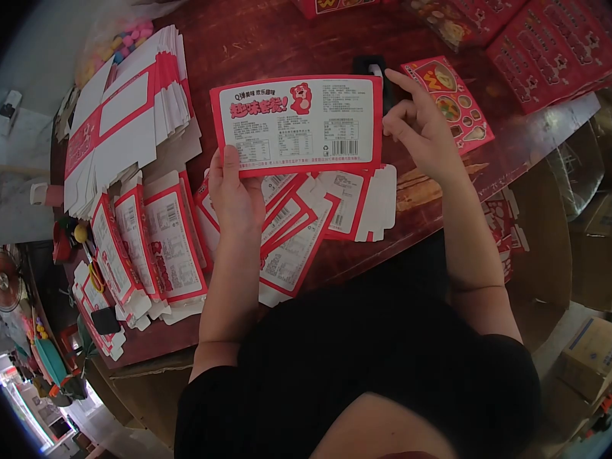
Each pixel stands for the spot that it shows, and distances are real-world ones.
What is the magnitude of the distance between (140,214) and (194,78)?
0.349 meters

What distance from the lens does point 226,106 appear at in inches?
9.72

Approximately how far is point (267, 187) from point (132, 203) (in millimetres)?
264

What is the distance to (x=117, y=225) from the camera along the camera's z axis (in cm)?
38.1

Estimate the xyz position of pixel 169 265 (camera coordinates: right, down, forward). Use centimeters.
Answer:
(-25.8, 6.8, 38.5)

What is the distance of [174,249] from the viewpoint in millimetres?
384

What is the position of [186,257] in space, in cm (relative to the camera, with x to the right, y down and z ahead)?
(-21.6, 5.1, 38.2)

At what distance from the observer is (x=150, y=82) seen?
0.343 meters

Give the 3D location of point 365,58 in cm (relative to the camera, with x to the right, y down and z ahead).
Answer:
(10.0, -30.6, 32.7)

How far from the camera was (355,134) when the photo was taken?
0.869 feet

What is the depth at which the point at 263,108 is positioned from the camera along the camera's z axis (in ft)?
0.821

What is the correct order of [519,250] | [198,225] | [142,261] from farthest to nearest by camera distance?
[519,250] → [198,225] → [142,261]

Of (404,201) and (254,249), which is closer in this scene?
(254,249)

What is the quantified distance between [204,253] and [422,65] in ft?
1.840

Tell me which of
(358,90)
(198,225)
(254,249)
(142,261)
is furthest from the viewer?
(198,225)

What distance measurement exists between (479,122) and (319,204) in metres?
0.359

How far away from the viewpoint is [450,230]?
28.5 cm

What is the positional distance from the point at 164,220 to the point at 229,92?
271 millimetres

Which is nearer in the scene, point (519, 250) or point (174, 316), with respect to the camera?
point (174, 316)

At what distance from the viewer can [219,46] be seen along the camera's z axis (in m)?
0.429

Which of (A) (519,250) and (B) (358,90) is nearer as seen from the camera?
(B) (358,90)

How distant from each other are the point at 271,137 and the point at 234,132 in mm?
48

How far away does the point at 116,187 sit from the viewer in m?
0.390
